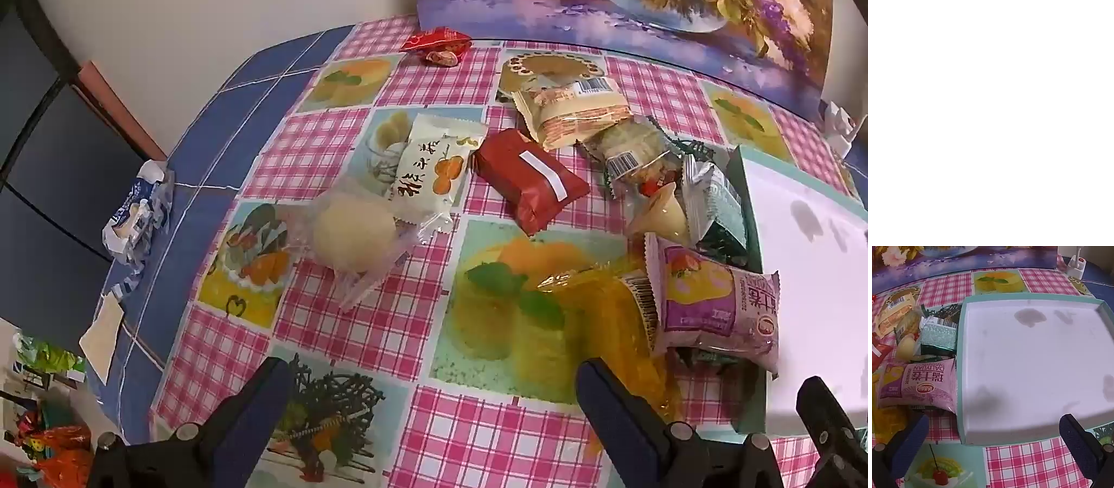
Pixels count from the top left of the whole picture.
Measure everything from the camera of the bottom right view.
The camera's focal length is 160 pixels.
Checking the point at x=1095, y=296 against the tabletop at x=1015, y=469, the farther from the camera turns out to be the point at x=1095, y=296.
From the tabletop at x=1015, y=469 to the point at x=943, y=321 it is 9 in.
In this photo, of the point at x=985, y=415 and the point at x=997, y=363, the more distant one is the point at x=997, y=363.
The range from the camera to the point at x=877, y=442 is 7 in.
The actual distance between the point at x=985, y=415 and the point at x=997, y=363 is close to 3 in.
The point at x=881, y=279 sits 12 in from the camera.
